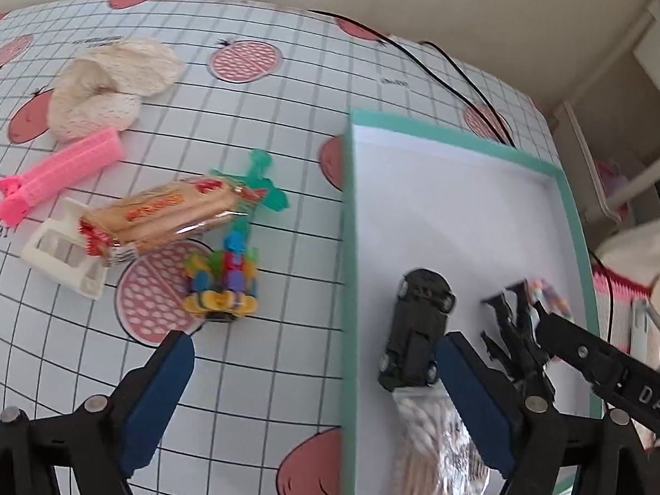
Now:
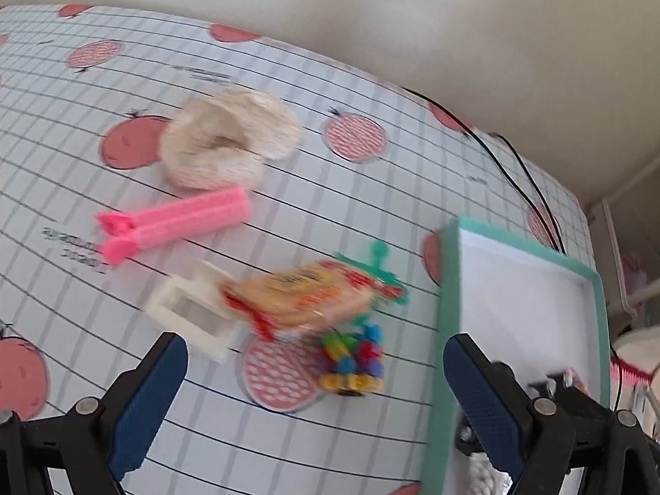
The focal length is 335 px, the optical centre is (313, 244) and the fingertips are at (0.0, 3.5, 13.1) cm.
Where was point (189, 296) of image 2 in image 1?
[61, 236]
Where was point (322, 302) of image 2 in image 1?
[159, 212]
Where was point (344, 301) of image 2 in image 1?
[190, 209]
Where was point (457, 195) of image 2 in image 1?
[367, 98]
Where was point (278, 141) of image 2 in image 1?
[145, 76]
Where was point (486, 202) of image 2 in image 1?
[406, 103]
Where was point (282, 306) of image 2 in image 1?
[116, 221]
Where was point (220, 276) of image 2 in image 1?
[82, 209]
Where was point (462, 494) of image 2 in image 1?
[400, 443]
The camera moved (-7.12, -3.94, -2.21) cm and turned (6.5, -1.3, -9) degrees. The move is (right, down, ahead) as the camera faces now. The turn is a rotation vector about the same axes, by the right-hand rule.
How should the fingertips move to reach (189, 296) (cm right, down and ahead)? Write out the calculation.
Same point in image 1: (61, 236)
Lens distortion: too large to triangulate
Depth ≈ 17.8 cm
Right of the camera ≈ -7.0 cm
Down from the camera ≈ 2.9 cm
Offset = (right, down, depth) − fingertips = (-7.0, 2.9, 17.8) − (0.0, 3.5, 13.1) = (-7.0, -0.6, 4.7) cm
Between the fingers? no
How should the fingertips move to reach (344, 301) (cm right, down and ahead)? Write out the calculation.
Same point in image 1: (190, 209)
Lens distortion: small
Corrected for the turn = (190, 209) rotated by (-6.5, 1.3, 9) degrees = (203, 229)
Parallax in x = 203 − 344 = -141 px
Pixels from centre = 203 − 313 = -110 px
Depth = (focal length × move right − pixels from centre × move ahead) / parallax = (335 × (-7.12) − (-110) × (-2.21)) / (-141) = (-2385.2 − 243.1) / (-141) = -2628.3 / (-141) = 18.6 cm
Right of the camera = (x − centre x) × depth / focal length = (344 − 313) × 18.6 / 335 = 1.7 cm
Down from the camera = (y − centre y) × depth / focal length = (301 − 244) × 18.6 / 335 = 3.2 cm
Offset = (right, down, depth) − fingertips = (1.7, 3.2, 18.6) − (0.0, 3.5, 13.1) = (1.7, -0.3, 5.5) cm
Between the fingers? no
